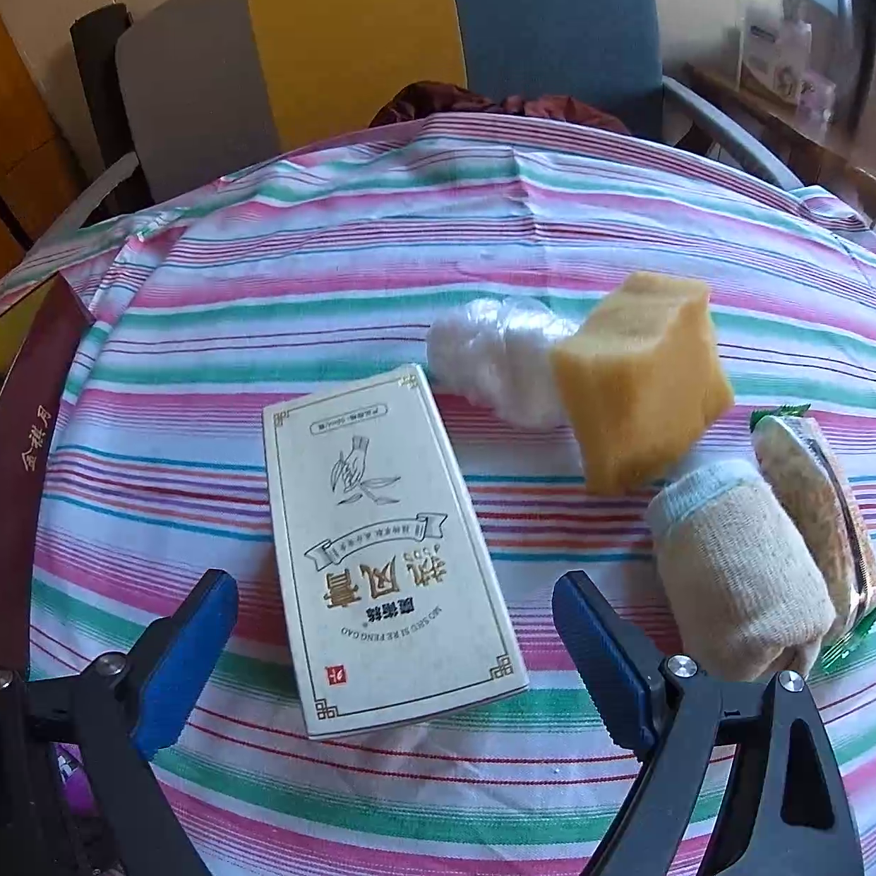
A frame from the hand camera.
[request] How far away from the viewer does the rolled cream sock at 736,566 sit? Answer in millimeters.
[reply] 92 millimeters.
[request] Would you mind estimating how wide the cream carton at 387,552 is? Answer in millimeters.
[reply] Just about 51 millimeters.
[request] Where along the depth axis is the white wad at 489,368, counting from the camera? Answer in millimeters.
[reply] 158 millimeters or so.
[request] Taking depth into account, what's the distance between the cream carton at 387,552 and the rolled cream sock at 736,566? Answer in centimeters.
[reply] Roughly 10.0 centimeters.
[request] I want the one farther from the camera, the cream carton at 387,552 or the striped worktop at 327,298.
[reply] That's the striped worktop.
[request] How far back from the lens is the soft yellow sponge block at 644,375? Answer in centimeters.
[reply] The camera is 11.5 centimeters from the soft yellow sponge block at 644,375.
